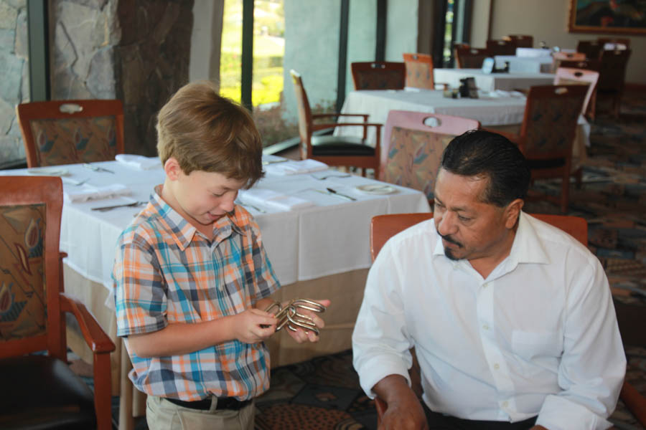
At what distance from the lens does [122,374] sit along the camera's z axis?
7.05ft

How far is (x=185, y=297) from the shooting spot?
1.42 metres

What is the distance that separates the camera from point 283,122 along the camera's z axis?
24.1 feet

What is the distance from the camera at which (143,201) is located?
8.15ft

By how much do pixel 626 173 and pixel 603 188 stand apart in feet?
2.87

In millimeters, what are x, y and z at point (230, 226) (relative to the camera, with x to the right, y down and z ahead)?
(-199, 24, 1494)

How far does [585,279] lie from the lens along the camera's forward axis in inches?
59.2

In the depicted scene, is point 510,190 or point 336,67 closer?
point 510,190

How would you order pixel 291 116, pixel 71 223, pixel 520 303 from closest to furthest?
1. pixel 520 303
2. pixel 71 223
3. pixel 291 116

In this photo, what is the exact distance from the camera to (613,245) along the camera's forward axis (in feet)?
15.2

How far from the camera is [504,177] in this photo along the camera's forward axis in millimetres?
1485

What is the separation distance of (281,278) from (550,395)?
1167 mm

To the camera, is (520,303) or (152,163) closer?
(520,303)

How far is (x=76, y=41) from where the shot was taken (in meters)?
4.11

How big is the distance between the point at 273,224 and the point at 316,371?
771mm

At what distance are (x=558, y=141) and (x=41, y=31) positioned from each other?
337 cm

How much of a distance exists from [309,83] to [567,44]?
941 centimetres

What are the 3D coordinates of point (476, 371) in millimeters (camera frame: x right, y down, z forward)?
(350, 357, 1588)

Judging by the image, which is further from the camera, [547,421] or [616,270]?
[616,270]

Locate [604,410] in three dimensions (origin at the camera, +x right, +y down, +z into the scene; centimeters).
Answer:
(60, 41, 148)

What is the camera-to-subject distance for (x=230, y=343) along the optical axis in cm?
148

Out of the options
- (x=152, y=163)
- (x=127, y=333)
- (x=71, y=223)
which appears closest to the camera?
(x=127, y=333)

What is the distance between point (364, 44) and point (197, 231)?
27.1 ft
